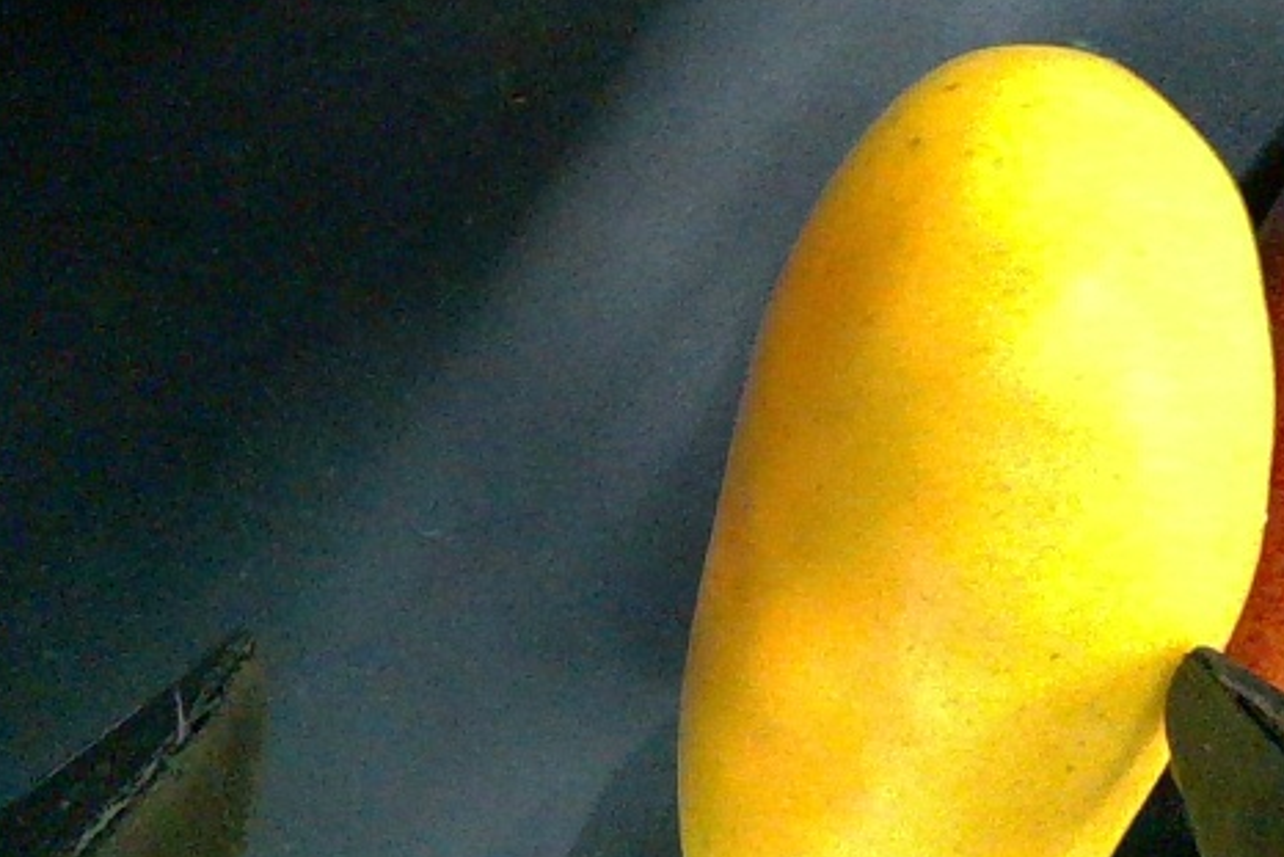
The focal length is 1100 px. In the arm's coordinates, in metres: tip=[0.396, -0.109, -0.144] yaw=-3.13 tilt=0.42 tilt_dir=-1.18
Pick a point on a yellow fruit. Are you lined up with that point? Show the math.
Yellow fruit: at (990, 511)
Spot straight below the gripper: (721, 644)
Gap right in the picture ≈ 0.023 m
Gap up in the picture ≈ 0.017 m
Picture right, in the arm's axes = (cos(yaw), sin(yaw)) = (cos(-3.13), sin(-3.13)) = (-1.000, -0.012)
Picture up, in the arm's axes = (-sin(yaw), cos(yaw)) = (0.012, -1.000)
Move = gap right · picture right + gap up · picture up = 0.023 · (-1.000, -0.012) + 0.017 · (0.012, -1.000) = (-0.023, -0.017) m
Target = tip + move = (0.396, -0.109) + (-0.023, -0.017) = (0.373, -0.126) m
Length of the move = √((-0.023)² + (-0.017)²) = 0.029 m
Lined up (within 0.02 m)? 0.029 ≥ 0.02, so no
